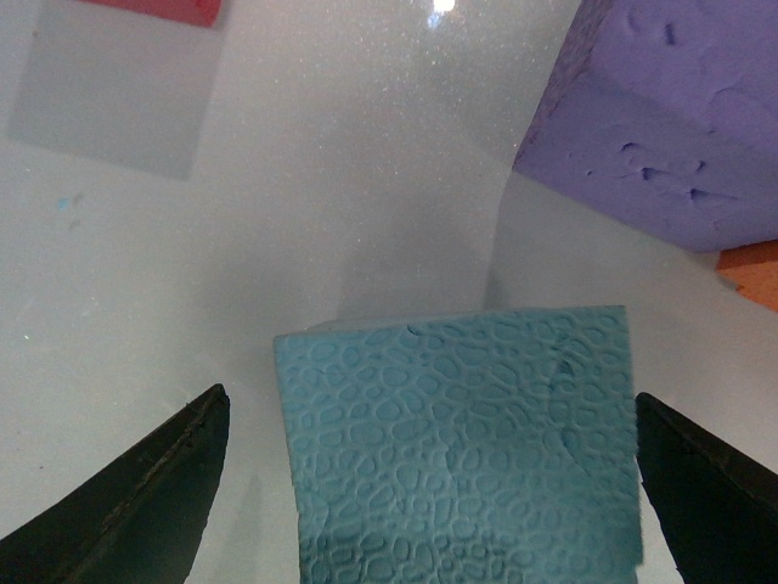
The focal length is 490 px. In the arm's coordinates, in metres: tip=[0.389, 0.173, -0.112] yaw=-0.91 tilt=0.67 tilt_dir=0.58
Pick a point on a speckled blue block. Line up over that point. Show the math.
Speckled blue block: at (462, 439)
Where the gripper would land: (427, 406)
Offset right in the picture ≈ 0.003 m
Offset up in the picture ≈ -0.004 m
Picture right, in the arm's axes = (cos(yaw), sin(yaw)) = (cos(-0.91), sin(-0.91)) = (0.614, -0.790)
Picture up, in the arm's axes = (-sin(yaw), cos(yaw)) = (0.790, 0.614)
Move = offset right * picture right + offset up * picture up = 0.003 * (0.614, -0.790) + (-0.004) * (0.790, 0.614) = (-0.001, -0.005) m
New position = tip + move = (0.389, 0.173) + (-0.001, -0.005) = (0.388, 0.168) m
Distance to move = sqrt((-0.001)^2 + (-0.005)^2) = 0.005 m
Lined up already (within 0.02 m)? 0.005 < 0.02, so yes
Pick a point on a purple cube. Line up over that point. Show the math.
Purple cube: at (663, 110)
Where the gripper would land: (427, 406)
Offset right in the picture ≈ 0.033 m
Offset up in the picture ≈ 0.049 m
Picture right, in the arm's axes = (cos(yaw), sin(yaw)) = (cos(-0.91), sin(-0.91)) = (0.614, -0.790)
Picture up, in the arm's axes = (-sin(yaw), cos(yaw)) = (0.790, 0.614)
Move = offset right * picture right + offset up * picture up = 0.033 * (0.614, -0.790) + 0.049 * (0.790, 0.614) = (0.059, 0.004) m
New position = tip + move = (0.389, 0.173) + (0.059, 0.004) = (0.448, 0.177) m
Distance to move = sqrt(0.059^2 + 0.004^2) = 0.059 m
Lined up already (within 0.02 m)? 0.059 >= 0.02, so no
